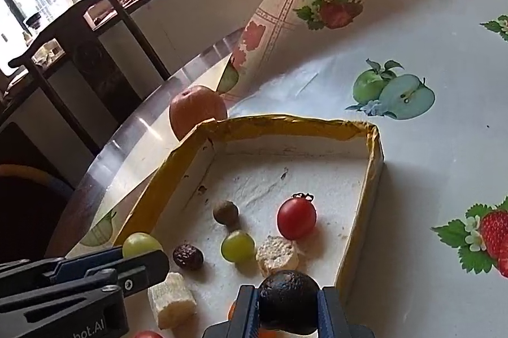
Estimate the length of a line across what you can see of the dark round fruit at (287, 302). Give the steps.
Physical span ≈ 2.3 cm
Edges: (286, 332), (290, 270)
Apparent span = sqrt((290 - 286)^2 + (332 - 270)^2) = 62 px
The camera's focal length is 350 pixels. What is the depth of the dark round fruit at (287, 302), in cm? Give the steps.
Depth = focal length * physical span / apparent span = 350 * 2.3 / 62 = 13.0 cm
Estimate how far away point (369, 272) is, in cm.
23.6
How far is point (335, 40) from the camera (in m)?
0.41
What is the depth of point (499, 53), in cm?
29.5
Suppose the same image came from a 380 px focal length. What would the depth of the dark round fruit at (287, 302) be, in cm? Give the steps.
Depth = focal length * physical span / apparent span = 380 * 2.3 / 62 = 14.1 cm
